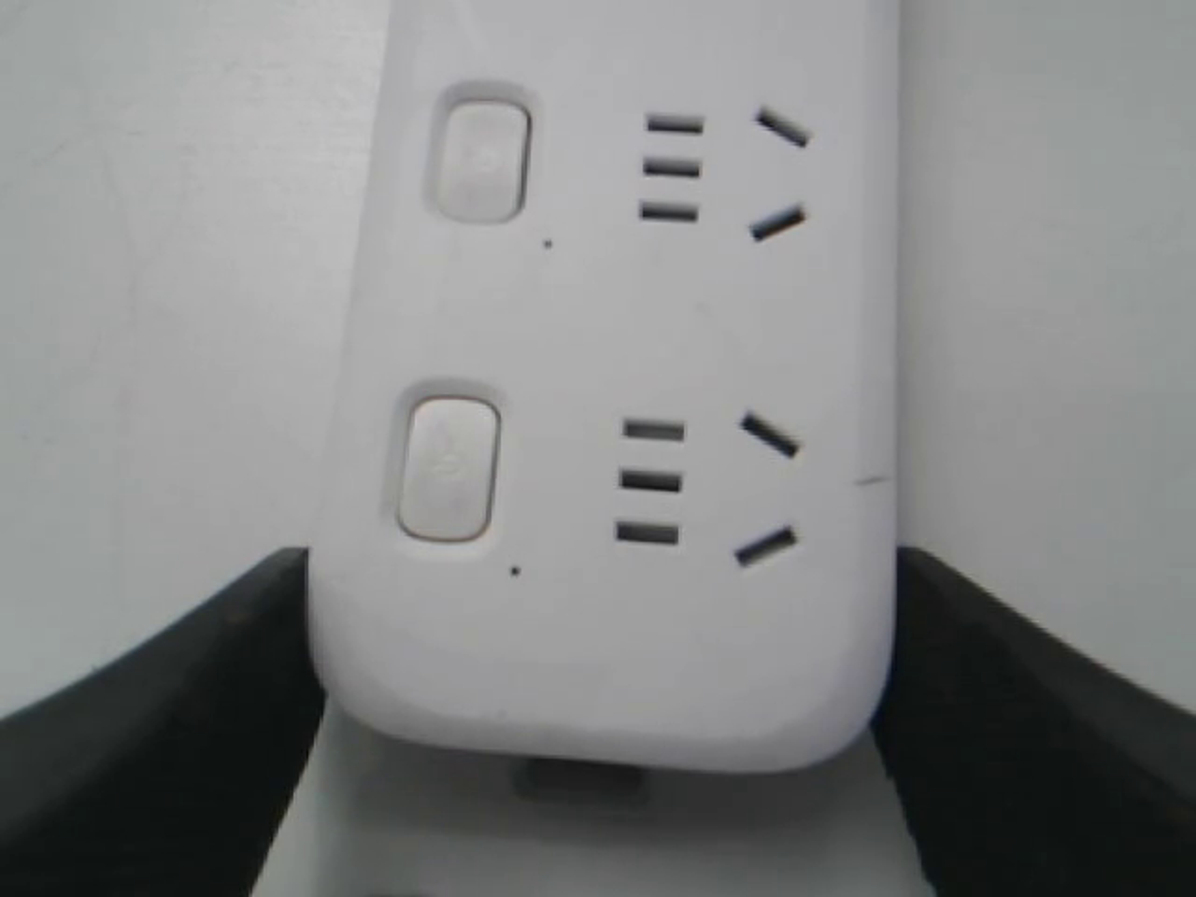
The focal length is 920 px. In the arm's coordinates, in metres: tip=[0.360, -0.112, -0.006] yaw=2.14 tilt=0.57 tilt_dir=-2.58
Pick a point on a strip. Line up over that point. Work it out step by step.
Strip: at (598, 337)
Spot straight below the gripper: (607, 652)
Gap right in the image ≈ -0.001 m
Gap up in the image ≈ 0.037 m
Image right, in the arm's axes = (cos(yaw), sin(yaw)) = (cos(2.14), sin(2.14)) = (-0.539, 0.842)
Image up, in the arm's axes = (-sin(yaw), cos(yaw)) = (-0.842, -0.539)
Move = gap right · image right + gap up · image up = -0.001 · (-0.539, 0.842) + 0.037 · (-0.842, -0.539) = (-0.031, -0.021) m
Target = tip + move = (0.360, -0.112) + (-0.031, -0.021) = (0.329, -0.133) m
Length of the move = √((-0.031)² + (-0.021)²) = 0.037 m
Lined up before moving (within 0.02 m)? 0.037 ≥ 0.02, so no
